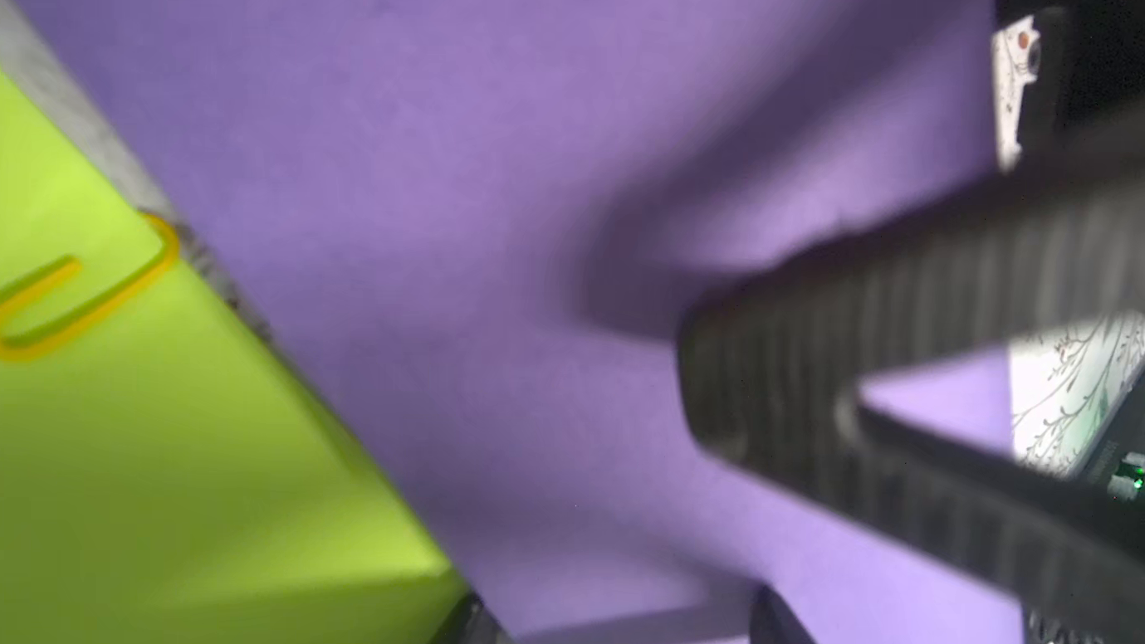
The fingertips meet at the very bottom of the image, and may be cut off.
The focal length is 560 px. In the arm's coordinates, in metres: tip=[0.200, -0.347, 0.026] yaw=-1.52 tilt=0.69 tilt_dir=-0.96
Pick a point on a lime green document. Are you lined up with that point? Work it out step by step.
Lime green document: pixel (34, 495)
Going straight down, the gripper lands at: (609, 613)
Error right in the image ≈ -0.070 m
Error up in the image ≈ 0.034 m
Image right, in the arm's axes = (cos(yaw), sin(yaw)) = (cos(-1.52), sin(-1.52)) = (0.051, -0.999)
Image up, in the arm's axes = (-sin(yaw), cos(yaw)) = (0.999, 0.051)
Move = error right * image right + error up * image up = -0.070 * (0.051, -0.999) + 0.034 * (0.999, 0.051) = (0.030, 0.072) m
Goal = tip + move = (0.200, -0.347) + (0.030, 0.072) = (0.230, -0.275) m
Length of the move = sqrt(0.030^2 + 0.072^2) = 0.078 m
Lined up (within 0.02 m)? 0.078 >= 0.02, so no
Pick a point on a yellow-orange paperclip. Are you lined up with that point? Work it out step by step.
Yellow-orange paperclip: pixel (85, 317)
Going straight down, the gripper lands at: (609, 613)
Error right in the image ≈ -0.064 m
Error up in the image ≈ 0.052 m
Image right, in the arm's axes = (cos(yaw), sin(yaw)) = (cos(-1.52), sin(-1.52)) = (0.051, -0.999)
Image up, in the arm's axes = (-sin(yaw), cos(yaw)) = (0.999, 0.051)
Move = error right * image right + error up * image up = -0.064 * (0.051, -0.999) + 0.052 * (0.999, 0.051) = (0.049, 0.067) m
Goal = tip + move = (0.200, -0.347) + (0.049, 0.067) = (0.249, -0.280) m
Length of the move = sqrt(0.049^2 + 0.067^2) = 0.083 m
Lined up (within 0.02 m)? 0.083 >= 0.02, so no
